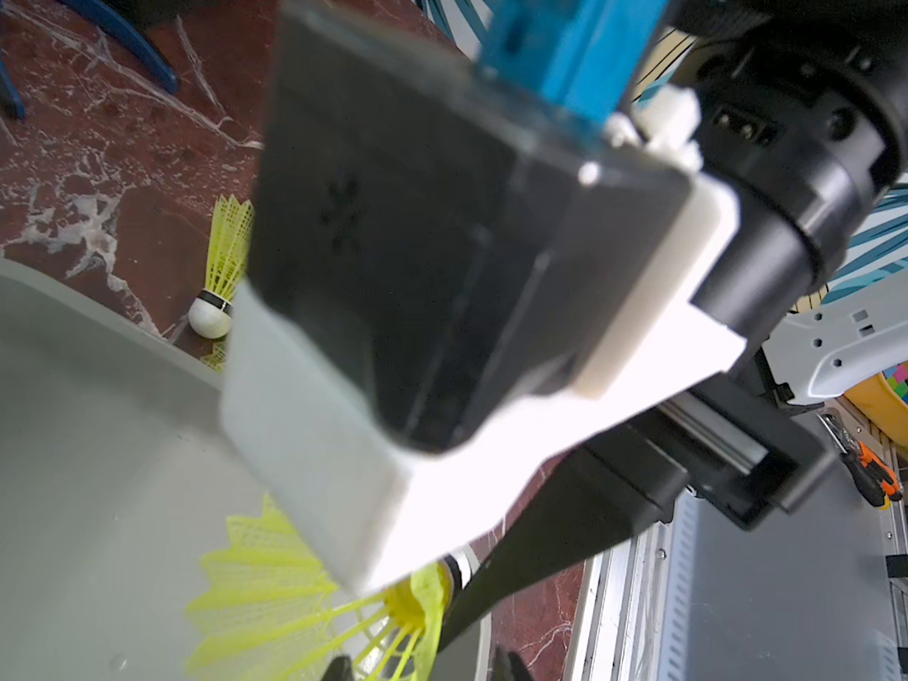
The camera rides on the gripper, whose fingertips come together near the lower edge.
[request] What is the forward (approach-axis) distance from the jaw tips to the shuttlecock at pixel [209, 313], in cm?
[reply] 23.2 centimeters
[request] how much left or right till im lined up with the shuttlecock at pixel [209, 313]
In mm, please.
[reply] Left 134 millimeters
